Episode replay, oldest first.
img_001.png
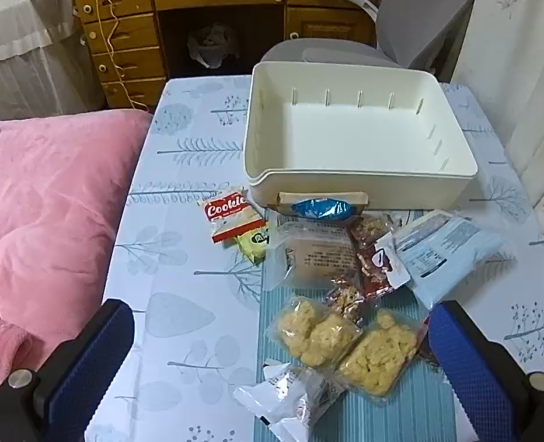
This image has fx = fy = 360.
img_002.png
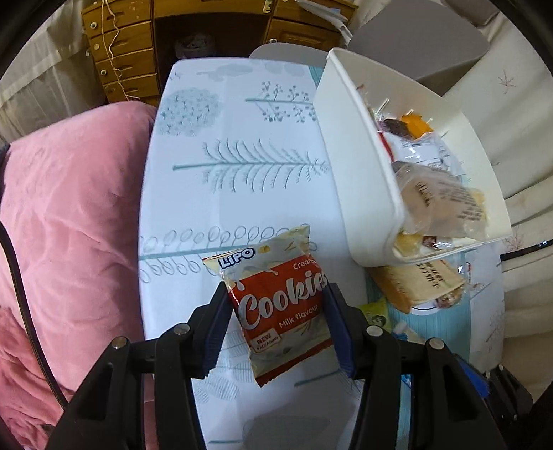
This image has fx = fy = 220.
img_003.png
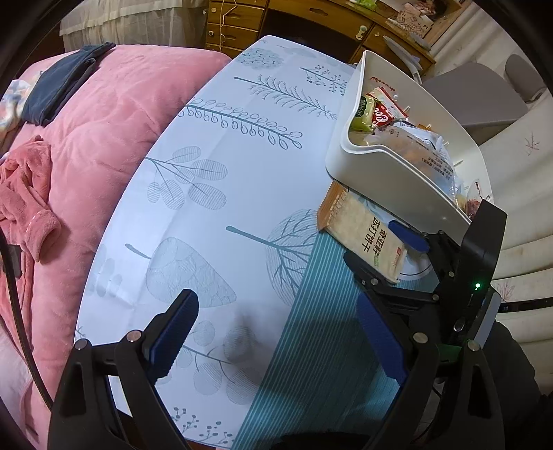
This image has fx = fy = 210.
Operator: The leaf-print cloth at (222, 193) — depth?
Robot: 20.4 cm
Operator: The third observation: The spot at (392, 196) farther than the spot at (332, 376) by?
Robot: 2.9 cm
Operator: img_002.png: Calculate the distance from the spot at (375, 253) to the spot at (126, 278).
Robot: 37.1 cm
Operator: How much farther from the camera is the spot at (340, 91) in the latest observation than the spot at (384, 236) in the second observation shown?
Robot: 15.0 cm
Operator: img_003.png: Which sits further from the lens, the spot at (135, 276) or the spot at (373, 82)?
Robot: the spot at (373, 82)
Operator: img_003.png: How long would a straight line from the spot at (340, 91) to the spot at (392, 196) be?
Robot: 21.9 cm
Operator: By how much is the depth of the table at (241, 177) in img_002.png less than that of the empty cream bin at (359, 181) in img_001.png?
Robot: 22.9 cm
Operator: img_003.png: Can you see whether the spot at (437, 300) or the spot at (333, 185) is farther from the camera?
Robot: the spot at (333, 185)
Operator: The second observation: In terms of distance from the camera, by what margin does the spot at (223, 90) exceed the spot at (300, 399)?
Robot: 8.8 cm
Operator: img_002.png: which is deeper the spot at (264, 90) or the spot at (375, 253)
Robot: the spot at (264, 90)
